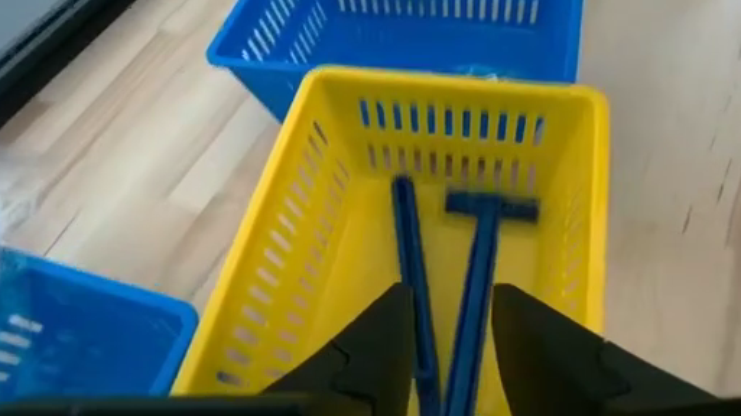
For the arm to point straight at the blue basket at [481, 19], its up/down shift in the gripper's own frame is 8cm up.
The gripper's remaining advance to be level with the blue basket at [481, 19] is 19cm.
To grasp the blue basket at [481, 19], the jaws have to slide right.
